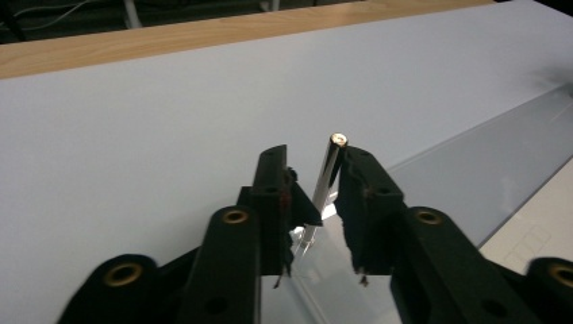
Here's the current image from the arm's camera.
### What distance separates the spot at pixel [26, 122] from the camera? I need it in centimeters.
17.5 cm

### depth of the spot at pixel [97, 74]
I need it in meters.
0.211 m

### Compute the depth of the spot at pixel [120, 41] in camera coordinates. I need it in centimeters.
27.7 cm

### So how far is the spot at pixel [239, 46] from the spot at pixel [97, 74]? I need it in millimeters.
114 mm

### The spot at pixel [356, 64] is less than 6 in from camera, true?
Nope

